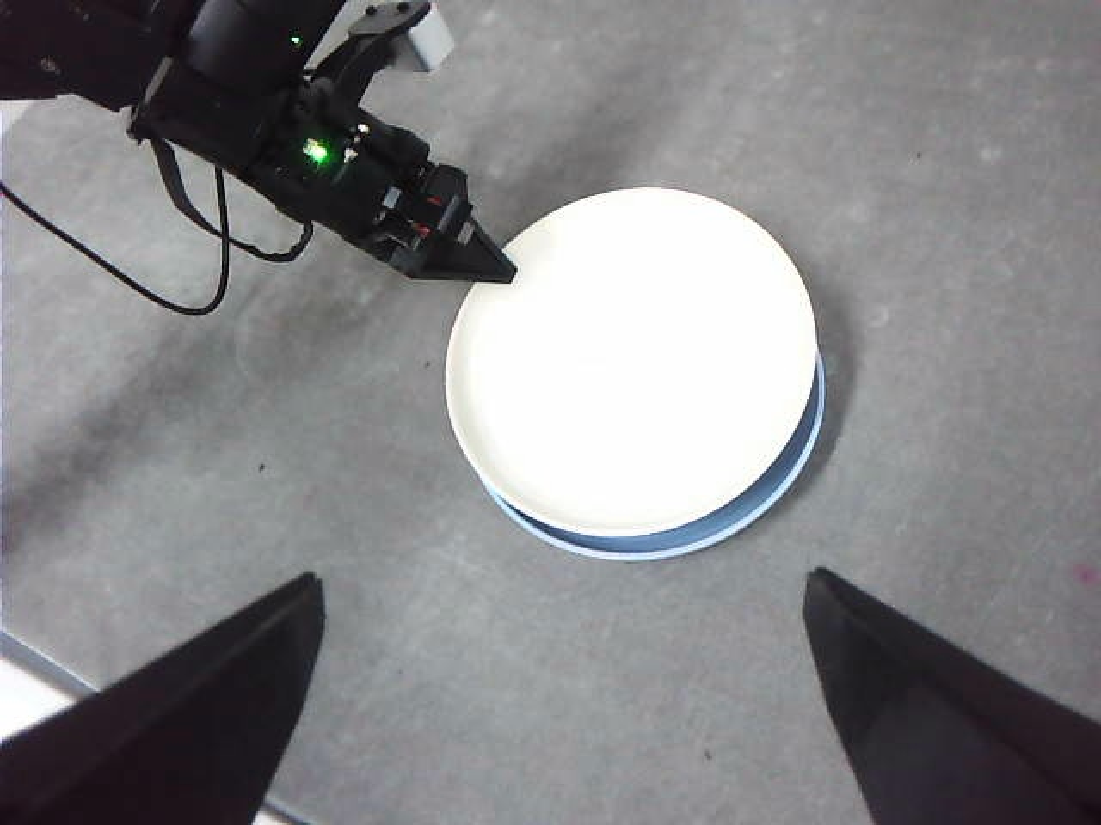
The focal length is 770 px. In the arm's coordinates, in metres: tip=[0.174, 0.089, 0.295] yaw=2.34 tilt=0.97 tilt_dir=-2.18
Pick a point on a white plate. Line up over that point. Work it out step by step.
White plate: at (628, 382)
Spot straight below the gripper: (727, 798)
Offset right in the image ≈ -0.028 m
Offset up in the image ≈ 0.204 m
Image right, in the arm's axes = (cos(yaw), sin(yaw)) = (cos(2.34), sin(2.34)) = (-0.696, 0.718)
Image up, in the arm's axes = (-sin(yaw), cos(yaw)) = (-0.718, -0.696)
Move = offset right * image right + offset up * image up = -0.028 * (-0.696, 0.718) + 0.204 * (-0.718, -0.696) = (-0.127, -0.162) m
New position = tip + move = (0.174, 0.089) + (-0.127, -0.162) = (0.047, -0.073) m
Distance to move = sqrt((-0.127)^2 + (-0.162)^2) = 0.206 m
Lined up before the move (within 0.02 m)? 0.206 >= 0.02, so no
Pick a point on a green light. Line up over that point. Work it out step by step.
Green light: at (315, 150)
Spot straight below the gripper: (727, 798)
Offset right in the image ≈ -0.149 m
Offset up in the image ≈ 0.262 m
Image right, in the arm's axes = (cos(yaw), sin(yaw)) = (cos(2.34), sin(2.34)) = (-0.696, 0.718)
Image up, in the arm's axes = (-sin(yaw), cos(yaw)) = (-0.718, -0.696)
Move = offset right * image right + offset up * image up = -0.149 * (-0.696, 0.718) + 0.262 * (-0.718, -0.696) = (-0.084, -0.289) m
New position = tip + move = (0.174, 0.089) + (-0.084, -0.289) = (0.090, -0.200) m
Distance to move = sqrt((-0.084)^2 + (-0.289)^2) = 0.301 m
Lined up before the move (within 0.02 m)? 0.301 >= 0.02, so no
